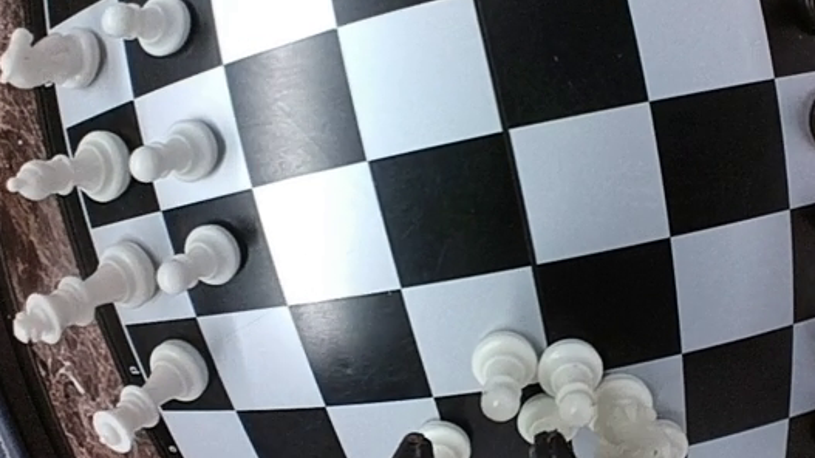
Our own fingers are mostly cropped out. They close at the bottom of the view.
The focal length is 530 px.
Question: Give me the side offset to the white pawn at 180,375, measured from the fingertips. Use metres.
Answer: My estimate is 0.085 m to the left.

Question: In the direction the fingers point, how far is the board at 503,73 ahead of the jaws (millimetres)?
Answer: Approx. 51 mm.

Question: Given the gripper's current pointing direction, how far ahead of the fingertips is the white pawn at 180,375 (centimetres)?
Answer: About 2.9 cm along the axis.

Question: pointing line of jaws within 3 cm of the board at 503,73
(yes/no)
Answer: no

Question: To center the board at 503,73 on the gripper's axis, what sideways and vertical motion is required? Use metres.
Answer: Go 0.004 m to the right and 0.061 m up.

